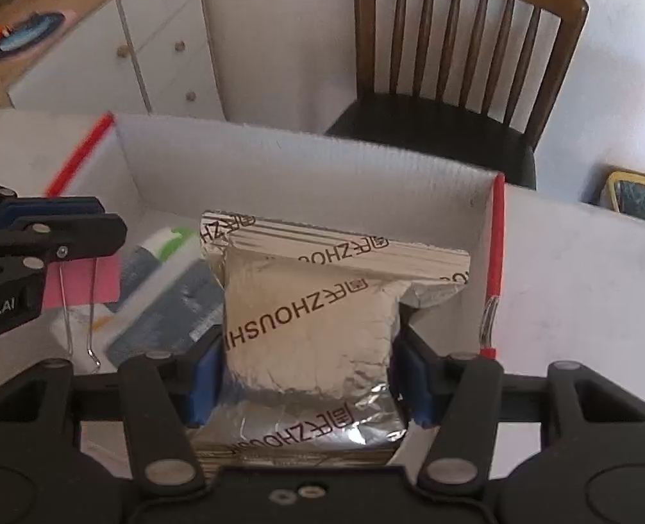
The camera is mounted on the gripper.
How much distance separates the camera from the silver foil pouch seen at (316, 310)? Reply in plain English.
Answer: Depth: 13.1 cm.
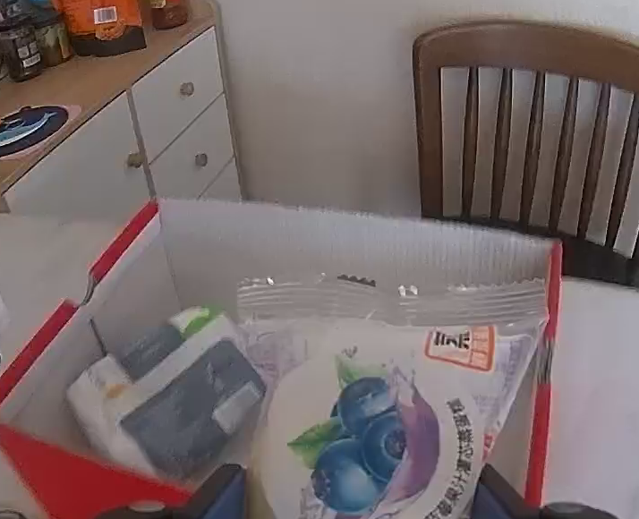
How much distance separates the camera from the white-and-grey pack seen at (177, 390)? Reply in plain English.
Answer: Depth: 40.5 cm.
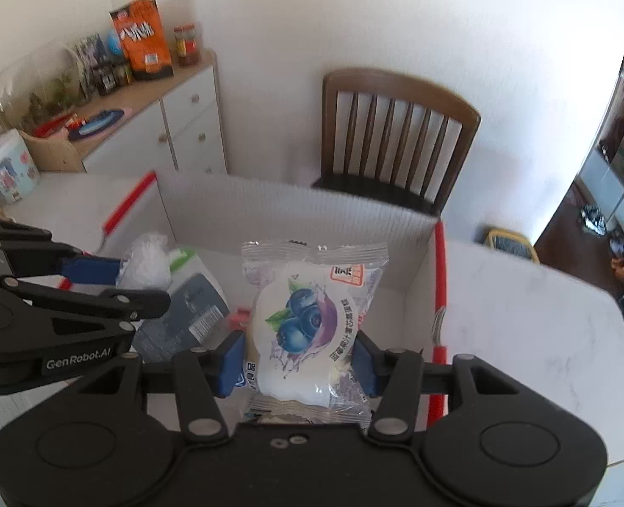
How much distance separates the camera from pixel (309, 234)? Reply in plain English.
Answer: Depth: 29.9 cm.
